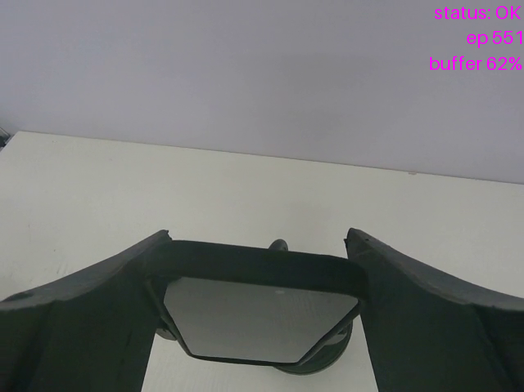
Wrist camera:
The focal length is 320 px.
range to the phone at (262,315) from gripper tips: 1.6 in
